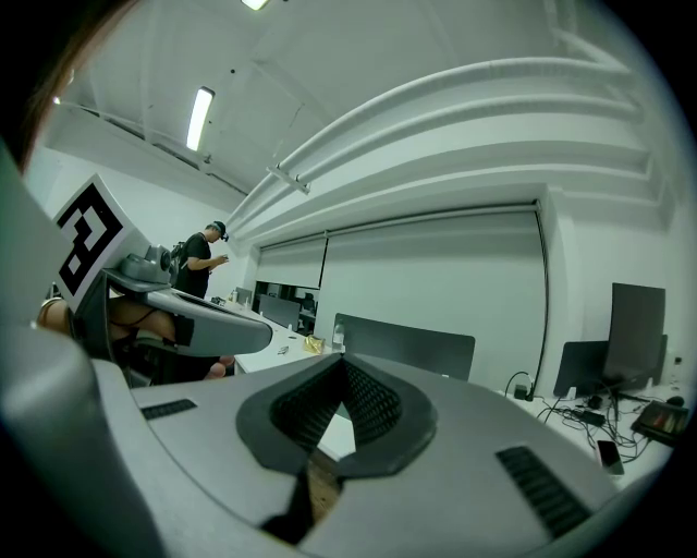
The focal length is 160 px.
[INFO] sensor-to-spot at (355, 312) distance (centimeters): 136
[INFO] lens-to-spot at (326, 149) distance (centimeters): 169
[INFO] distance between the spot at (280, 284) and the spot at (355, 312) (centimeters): 136
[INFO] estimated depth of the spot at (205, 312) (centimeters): 9
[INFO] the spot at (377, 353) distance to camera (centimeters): 87
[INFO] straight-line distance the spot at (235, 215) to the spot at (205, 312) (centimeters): 275
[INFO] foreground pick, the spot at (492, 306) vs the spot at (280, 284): spot at (492, 306)
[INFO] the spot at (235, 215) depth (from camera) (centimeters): 213
